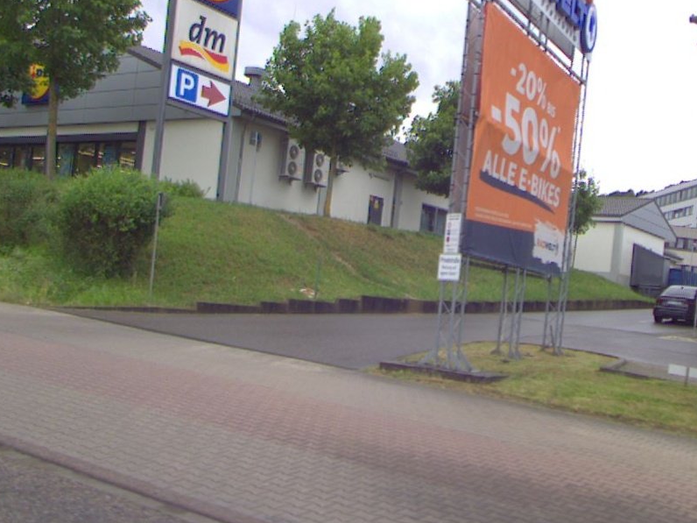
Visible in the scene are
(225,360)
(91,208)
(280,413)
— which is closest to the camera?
(280,413)

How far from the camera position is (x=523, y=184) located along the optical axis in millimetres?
15204

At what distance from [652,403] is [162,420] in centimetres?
664

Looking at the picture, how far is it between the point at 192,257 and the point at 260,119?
38.8 feet

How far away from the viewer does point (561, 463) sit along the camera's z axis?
25.8 feet

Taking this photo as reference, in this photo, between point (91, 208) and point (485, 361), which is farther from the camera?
point (91, 208)

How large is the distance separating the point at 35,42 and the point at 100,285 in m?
15.3

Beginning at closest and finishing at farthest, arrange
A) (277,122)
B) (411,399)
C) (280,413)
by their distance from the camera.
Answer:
(280,413) → (411,399) → (277,122)

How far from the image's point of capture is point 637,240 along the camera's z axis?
173ft

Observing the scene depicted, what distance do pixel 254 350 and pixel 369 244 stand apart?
16.2 metres

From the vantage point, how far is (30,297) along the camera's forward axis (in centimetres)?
1871

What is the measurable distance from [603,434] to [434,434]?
223 centimetres

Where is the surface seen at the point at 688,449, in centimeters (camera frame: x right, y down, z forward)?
(378, 201, 927)

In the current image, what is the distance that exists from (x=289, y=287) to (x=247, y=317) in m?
3.29

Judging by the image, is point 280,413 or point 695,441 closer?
point 280,413

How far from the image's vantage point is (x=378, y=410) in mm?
9897

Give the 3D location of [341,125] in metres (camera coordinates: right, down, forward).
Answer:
(-0.18, -4.44, 29.75)

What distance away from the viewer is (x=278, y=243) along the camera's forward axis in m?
26.1

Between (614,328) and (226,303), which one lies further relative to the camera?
(614,328)

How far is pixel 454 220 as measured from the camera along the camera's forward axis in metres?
13.3

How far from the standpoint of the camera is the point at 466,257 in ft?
46.1

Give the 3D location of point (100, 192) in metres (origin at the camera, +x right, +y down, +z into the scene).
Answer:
(-5.52, -1.47, 19.90)

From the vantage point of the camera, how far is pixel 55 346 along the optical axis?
41.8 ft
